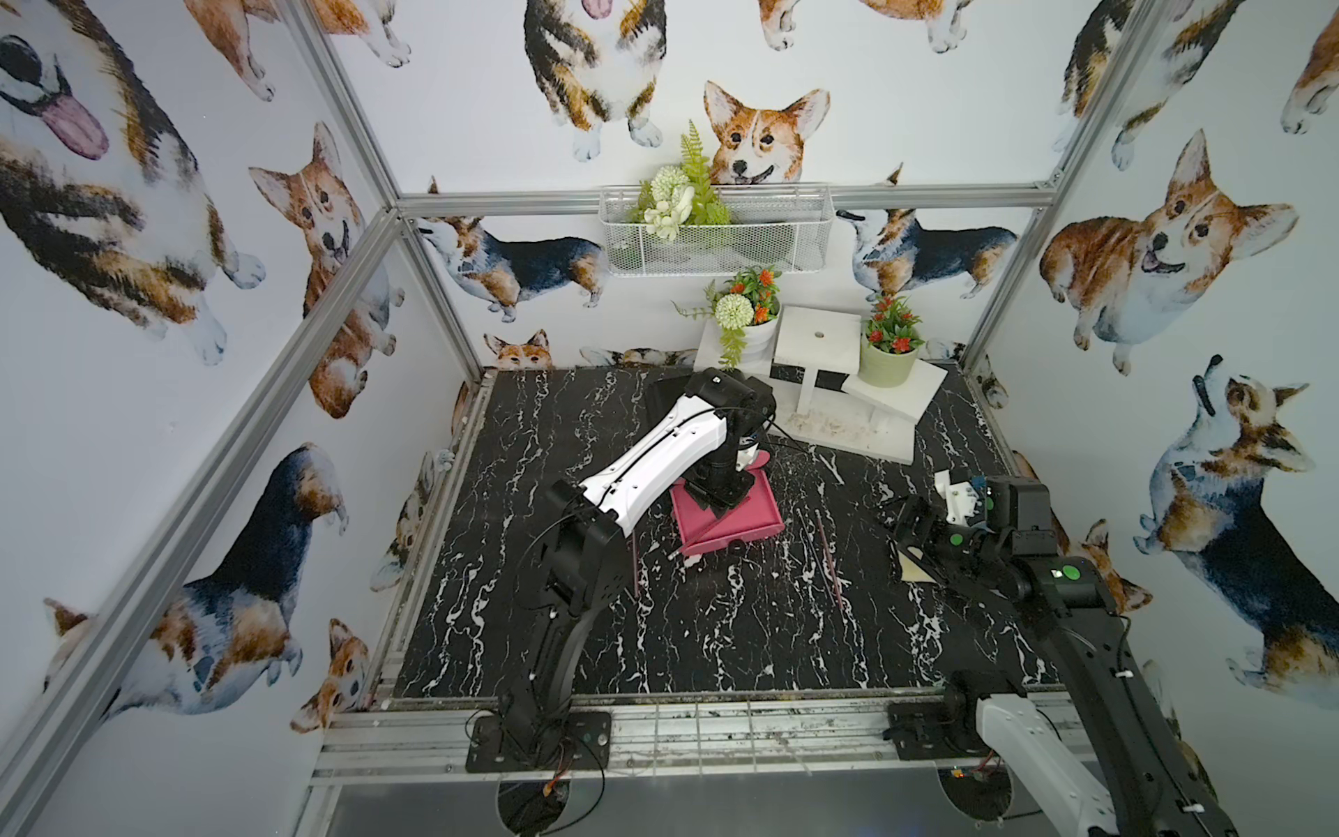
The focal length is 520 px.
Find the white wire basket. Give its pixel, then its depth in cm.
(778, 220), 95.5 cm
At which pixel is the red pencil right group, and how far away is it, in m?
(831, 570), 0.917 m
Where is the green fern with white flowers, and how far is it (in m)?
(676, 197), 0.802 m
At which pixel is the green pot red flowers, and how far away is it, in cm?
(890, 340), 90.7 cm
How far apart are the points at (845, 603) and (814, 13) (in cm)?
91.7
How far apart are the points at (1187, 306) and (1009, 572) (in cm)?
50.6
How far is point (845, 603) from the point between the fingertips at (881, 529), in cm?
19.4
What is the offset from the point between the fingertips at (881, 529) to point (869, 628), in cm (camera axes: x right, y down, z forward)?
1.1, 18.4, 9.4
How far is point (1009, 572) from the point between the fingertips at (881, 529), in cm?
22.2
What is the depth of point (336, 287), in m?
0.78
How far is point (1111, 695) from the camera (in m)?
0.46
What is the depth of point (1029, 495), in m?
0.57
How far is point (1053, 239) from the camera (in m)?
0.99
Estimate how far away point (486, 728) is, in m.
0.76
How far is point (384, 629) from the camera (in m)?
0.91
